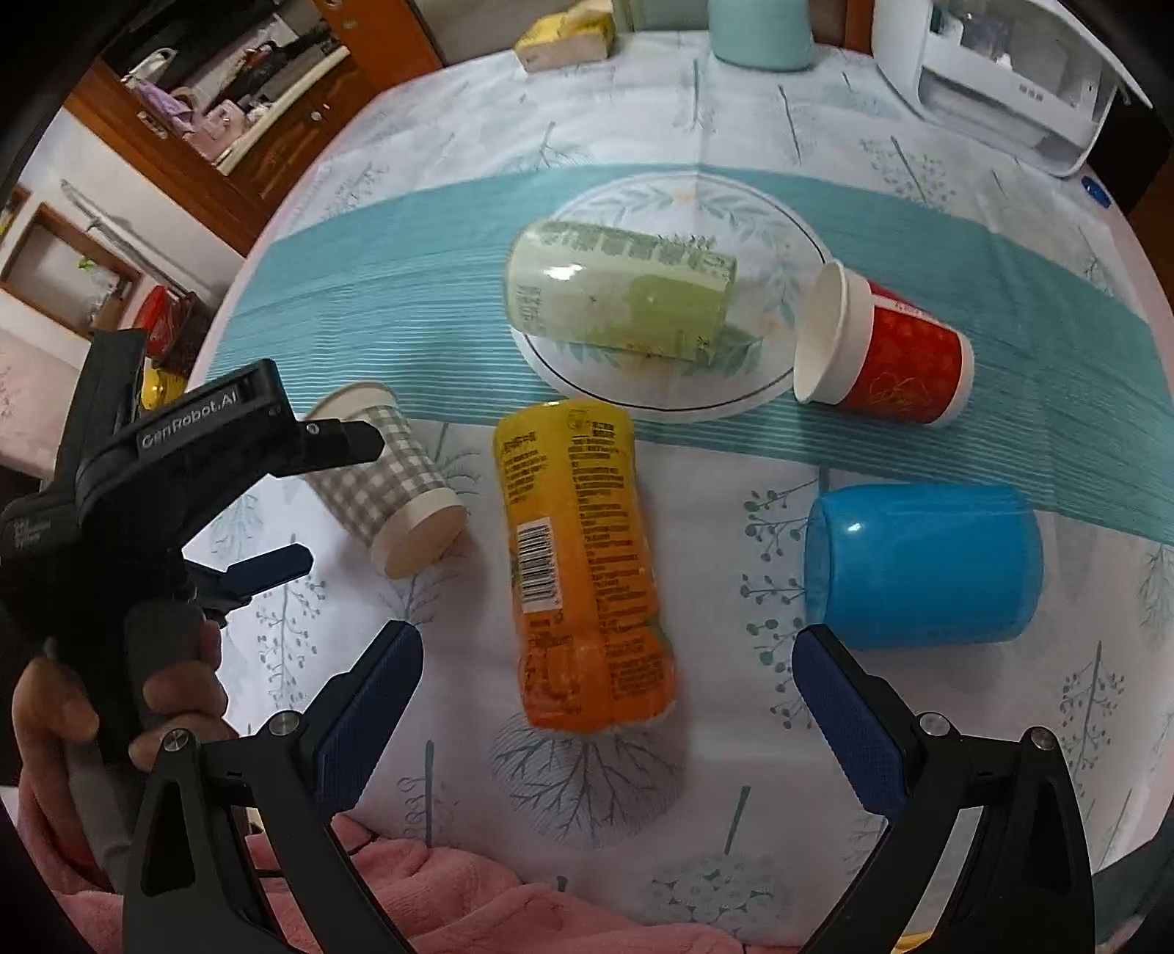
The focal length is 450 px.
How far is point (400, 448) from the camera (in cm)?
20.4
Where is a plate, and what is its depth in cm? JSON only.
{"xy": [777, 227], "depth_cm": 24.2}
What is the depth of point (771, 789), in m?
0.181
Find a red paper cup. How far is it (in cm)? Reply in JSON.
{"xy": [880, 352], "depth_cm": 15.7}
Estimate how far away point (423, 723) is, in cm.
22.3
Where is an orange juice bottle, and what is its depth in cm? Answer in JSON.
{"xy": [579, 573], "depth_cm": 16.1}
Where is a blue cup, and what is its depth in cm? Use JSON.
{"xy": [924, 565], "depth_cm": 13.9}
